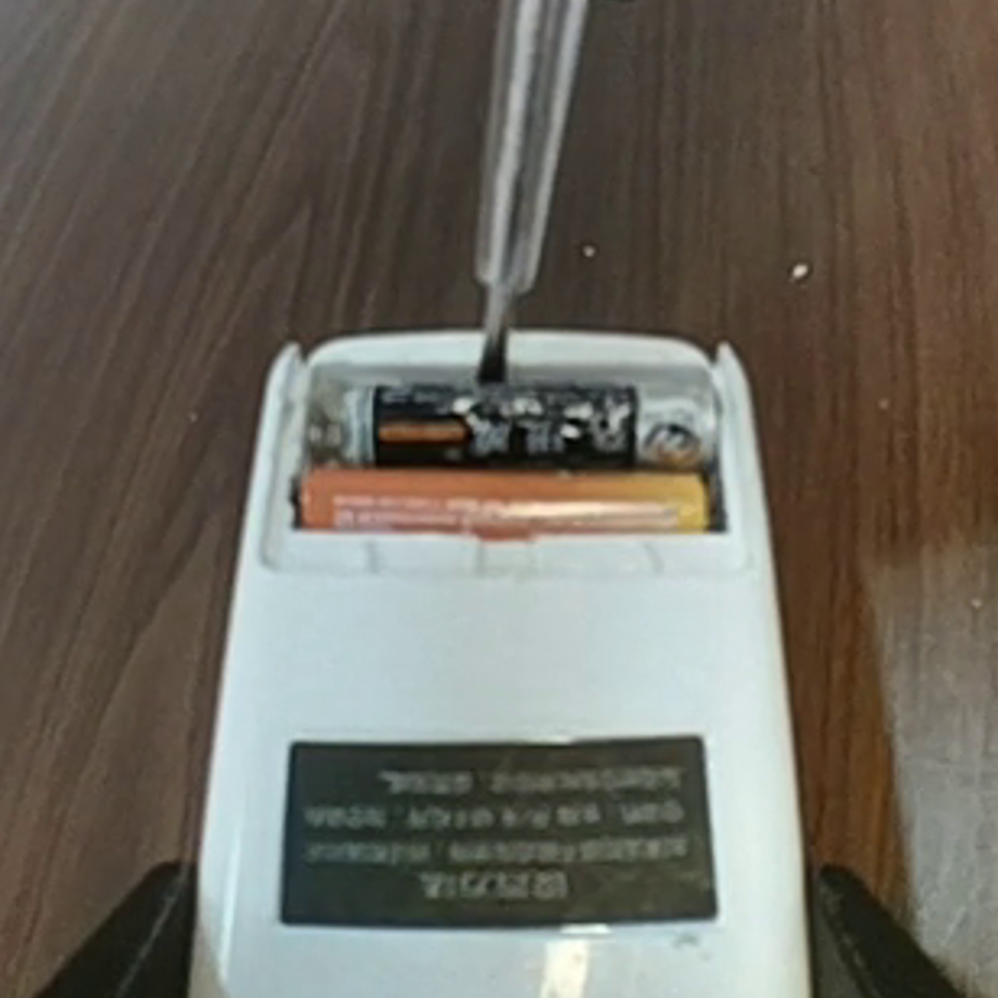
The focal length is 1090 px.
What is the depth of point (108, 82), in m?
0.359
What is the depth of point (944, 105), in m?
0.186
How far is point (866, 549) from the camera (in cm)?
14.9
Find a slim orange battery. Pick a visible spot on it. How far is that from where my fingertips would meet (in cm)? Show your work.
Where the fingertips would meet: at (496, 926), depth ≈ 9.3 cm
Slim orange battery: at (490, 503), depth ≈ 11.1 cm
Ahead = object depth − fingertip depth = 11.1 − 9.3 = 1.8 cm
Right of the fingertips ≈ 0.0 cm
Down from the fingertips ≈ -3.8 cm
Straight-line distance = √(ahead² + right² + down²) = √(1.8² + 0.0² + (-3.8)²) = 4.2 cm
